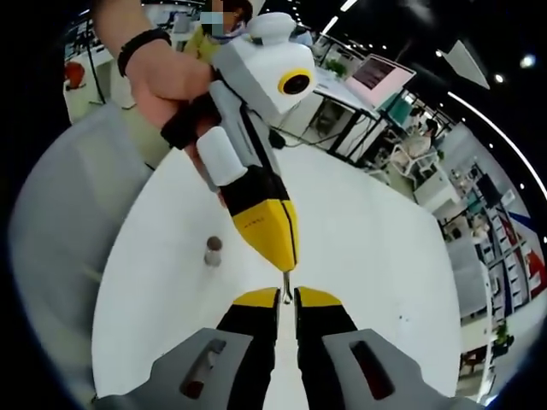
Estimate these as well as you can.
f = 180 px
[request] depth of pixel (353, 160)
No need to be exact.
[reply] Roughly 209 cm.
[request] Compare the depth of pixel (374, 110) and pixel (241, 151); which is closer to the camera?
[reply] Pixel (241, 151).
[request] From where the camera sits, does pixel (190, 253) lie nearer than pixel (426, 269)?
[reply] Yes.
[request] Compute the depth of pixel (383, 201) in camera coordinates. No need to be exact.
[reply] Roughly 55 cm.
